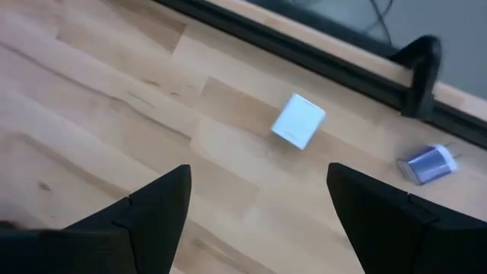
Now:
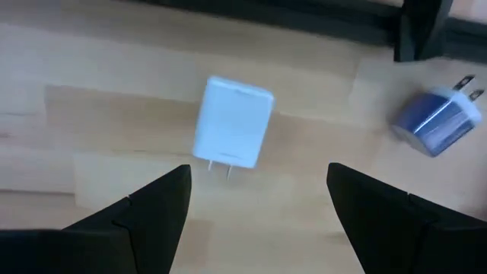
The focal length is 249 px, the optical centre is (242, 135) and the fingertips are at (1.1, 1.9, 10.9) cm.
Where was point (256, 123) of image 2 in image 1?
[311, 122]
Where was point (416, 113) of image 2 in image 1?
[414, 154]
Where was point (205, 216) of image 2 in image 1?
[257, 181]
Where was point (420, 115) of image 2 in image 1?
[416, 154]
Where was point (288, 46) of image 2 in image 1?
[341, 94]
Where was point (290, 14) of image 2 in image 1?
[346, 75]
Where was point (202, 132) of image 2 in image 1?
[280, 119]
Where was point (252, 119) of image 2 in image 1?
[310, 120]
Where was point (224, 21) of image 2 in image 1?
[307, 71]
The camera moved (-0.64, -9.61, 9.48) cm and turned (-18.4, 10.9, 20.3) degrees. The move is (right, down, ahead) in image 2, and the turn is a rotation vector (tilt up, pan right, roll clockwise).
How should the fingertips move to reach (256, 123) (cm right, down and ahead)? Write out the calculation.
Same point in image 1: (311, 122)
Lens distortion: small
With the camera's turn undone = (311, 122) rotated by (18.4, -10.9, -20.3) degrees = (242, 24)
Disparity in y = 24 − 123 = -99 px
Pixels from centre = 24 − 135 = -111 px
Depth = (focal length × move down − pixels from centre × move ahead) ÷ disparity = (249 × (-9.61) − (-111) × 9.48) ÷ (-99) = (-2392.89 − (-1052.28)) ÷ (-99) = -1340.61 ÷ (-99) = 13.5 cm
Right of the camera = (x − centre x) × depth ÷ focal length = (256 − 242) × 13.5 ÷ 249 = 0.8 cm
Down from the camera = (y − centre y) × depth ÷ focal length = (123 − 135) × 13.5 ÷ 249 = -0.7 cm
From the fingertips = (right, down, depth) − fingertips = (0.8, -0.7, 13.5) − (1.1, 1.9, 10.9) = (-0.3, -2.6, 2.6) cm
Would the fingertips close on that exact spot? no
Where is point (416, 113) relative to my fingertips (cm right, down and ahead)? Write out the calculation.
Same point in image 1: (414, 154)
Lens distortion: small
With the camera's turn undone = (414, 154) rotated by (18.4, -10.9, -20.3) degrees = (343, 25)
Disparity in y = 25 − 113 = -88 px
Pixels from centre = 25 − 135 = -110 px
Depth = (focal length × move down − pixels from centre × move ahead) ÷ disparity = (249 × (-9.61) − (-110) × 9.48) ÷ (-88) = (-2392.89 − (-1042.8)) ÷ (-88) = -1350.09 ÷ (-88) = 15.3 cm
Right of the camera ≈ 10.9 cm
Down from the camera ≈ -1.3 cm
From the fingertips = (right, down, depth) − fingertips = (10.9, -1.3, 15.3) − (1.1, 1.9, 10.9) = (9.8, -3.2, 4.4) cm
Would the fingertips close on that exact spot? no
